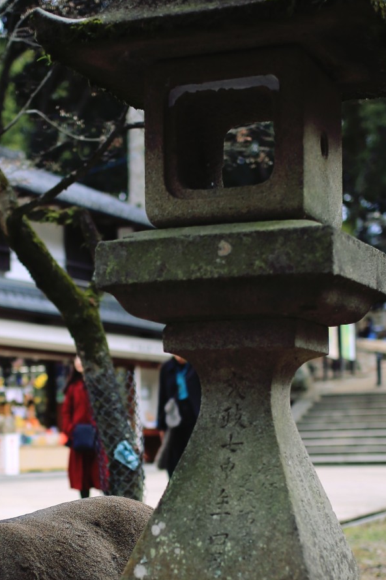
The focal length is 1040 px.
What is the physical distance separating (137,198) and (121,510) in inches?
861

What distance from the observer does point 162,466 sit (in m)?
11.3

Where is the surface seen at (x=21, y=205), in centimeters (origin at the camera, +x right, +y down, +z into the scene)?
(-163, -79, 997)

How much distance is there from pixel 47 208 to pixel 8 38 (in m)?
2.33

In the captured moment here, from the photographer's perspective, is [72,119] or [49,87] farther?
[49,87]

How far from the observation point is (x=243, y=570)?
3147mm

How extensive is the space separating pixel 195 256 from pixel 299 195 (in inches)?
14.7

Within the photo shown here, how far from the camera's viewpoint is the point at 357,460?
25.0 m

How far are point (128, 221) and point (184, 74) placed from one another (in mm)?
23810

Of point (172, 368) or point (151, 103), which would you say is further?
point (172, 368)

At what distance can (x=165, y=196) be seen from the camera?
352cm

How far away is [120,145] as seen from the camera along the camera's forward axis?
43.2ft

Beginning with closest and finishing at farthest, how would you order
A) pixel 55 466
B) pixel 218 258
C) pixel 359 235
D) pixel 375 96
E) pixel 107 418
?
pixel 218 258 → pixel 375 96 → pixel 107 418 → pixel 55 466 → pixel 359 235

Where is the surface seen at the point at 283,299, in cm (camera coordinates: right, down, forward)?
(28, 3, 326)

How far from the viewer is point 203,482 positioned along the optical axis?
131 inches

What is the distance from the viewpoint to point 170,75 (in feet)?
11.6

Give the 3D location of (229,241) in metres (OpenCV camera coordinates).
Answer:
(0.11, -0.14, 3.28)

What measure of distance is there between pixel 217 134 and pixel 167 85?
441 millimetres

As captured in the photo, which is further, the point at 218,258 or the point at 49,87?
the point at 49,87

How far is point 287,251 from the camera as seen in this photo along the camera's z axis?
10.6ft

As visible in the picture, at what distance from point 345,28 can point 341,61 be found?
0.26 meters

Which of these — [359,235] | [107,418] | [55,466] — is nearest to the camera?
[107,418]

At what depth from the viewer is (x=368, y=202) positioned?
37273 mm
